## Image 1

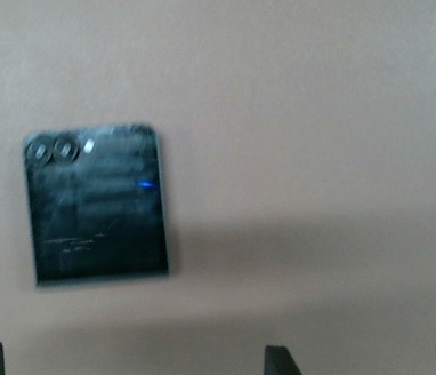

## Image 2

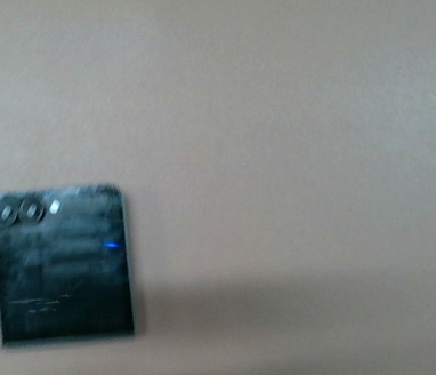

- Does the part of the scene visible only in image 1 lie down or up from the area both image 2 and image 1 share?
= down
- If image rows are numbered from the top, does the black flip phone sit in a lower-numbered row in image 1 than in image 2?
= yes
